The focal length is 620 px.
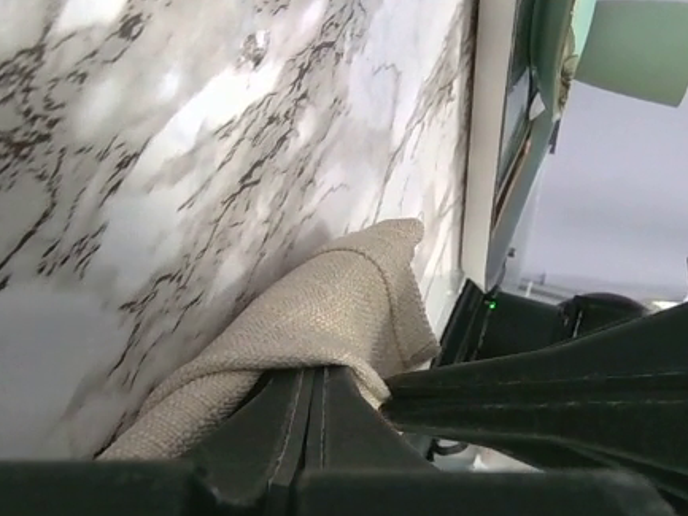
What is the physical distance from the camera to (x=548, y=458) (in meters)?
0.145

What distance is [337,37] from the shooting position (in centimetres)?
15.1

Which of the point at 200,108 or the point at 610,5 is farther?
the point at 610,5

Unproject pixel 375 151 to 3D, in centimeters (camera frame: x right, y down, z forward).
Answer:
(1.0, -3.4, 19.8)

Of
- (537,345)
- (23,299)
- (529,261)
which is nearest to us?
(23,299)

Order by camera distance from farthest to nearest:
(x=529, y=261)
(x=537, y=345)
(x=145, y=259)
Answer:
(x=529, y=261), (x=537, y=345), (x=145, y=259)

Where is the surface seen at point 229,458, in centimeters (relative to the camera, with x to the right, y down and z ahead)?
(-1.5, 2.6, 7.9)

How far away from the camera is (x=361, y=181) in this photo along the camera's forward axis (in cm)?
19.2

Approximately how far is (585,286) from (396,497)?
2.776ft

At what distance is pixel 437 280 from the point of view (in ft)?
1.125

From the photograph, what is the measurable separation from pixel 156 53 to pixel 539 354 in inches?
3.58

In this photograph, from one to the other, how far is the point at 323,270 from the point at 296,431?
0.058 metres

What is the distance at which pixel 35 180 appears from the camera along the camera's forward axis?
8.0cm

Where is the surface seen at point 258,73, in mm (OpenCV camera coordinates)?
(-17, -36, 123)

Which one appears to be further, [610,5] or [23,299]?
[610,5]

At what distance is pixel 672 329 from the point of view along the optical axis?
11.4 centimetres

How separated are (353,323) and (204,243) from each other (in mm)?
39

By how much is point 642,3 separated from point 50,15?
527 millimetres

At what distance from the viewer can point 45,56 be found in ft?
0.253

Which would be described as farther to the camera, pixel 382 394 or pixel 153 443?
pixel 382 394

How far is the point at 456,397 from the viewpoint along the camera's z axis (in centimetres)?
13.4

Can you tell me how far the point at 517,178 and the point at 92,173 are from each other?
0.410 m

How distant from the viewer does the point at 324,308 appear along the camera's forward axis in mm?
134
